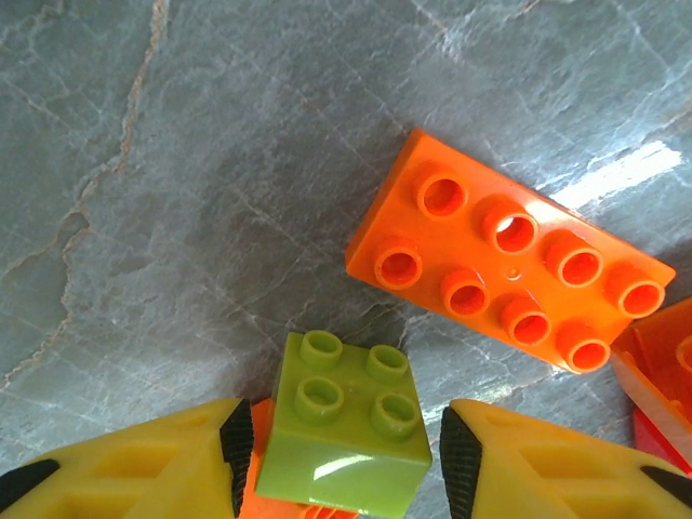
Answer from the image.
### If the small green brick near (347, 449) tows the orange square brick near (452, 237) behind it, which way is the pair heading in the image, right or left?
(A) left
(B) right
A

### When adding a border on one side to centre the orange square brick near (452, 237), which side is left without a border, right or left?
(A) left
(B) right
A

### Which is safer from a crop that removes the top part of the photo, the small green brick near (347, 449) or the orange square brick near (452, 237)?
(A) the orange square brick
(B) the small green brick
B

